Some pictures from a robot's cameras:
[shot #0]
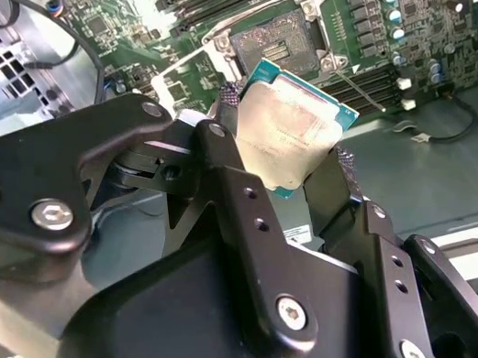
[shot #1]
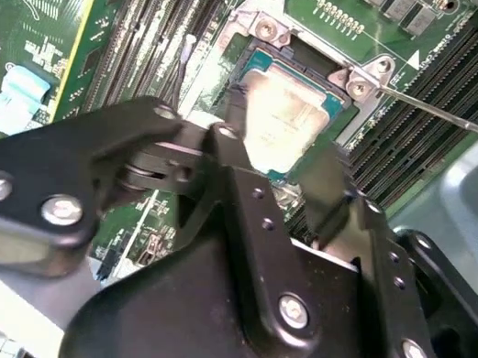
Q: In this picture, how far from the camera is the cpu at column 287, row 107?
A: 6.1 inches.
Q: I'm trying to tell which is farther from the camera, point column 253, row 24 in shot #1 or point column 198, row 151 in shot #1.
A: Point column 253, row 24 in shot #1.
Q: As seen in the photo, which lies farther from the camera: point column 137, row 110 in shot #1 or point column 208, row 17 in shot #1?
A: Point column 208, row 17 in shot #1.
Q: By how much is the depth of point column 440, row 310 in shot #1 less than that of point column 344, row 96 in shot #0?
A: 8.1 inches.
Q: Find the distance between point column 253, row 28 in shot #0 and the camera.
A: 10.7 inches.
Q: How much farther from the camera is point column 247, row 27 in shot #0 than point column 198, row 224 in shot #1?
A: 7.0 inches.
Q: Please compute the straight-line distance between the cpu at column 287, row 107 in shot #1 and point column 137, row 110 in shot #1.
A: 2.9 inches.
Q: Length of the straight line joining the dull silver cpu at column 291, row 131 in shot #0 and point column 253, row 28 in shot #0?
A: 6.4 inches.
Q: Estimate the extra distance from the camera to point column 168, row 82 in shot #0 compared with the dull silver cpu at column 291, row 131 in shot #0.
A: 6.5 inches.
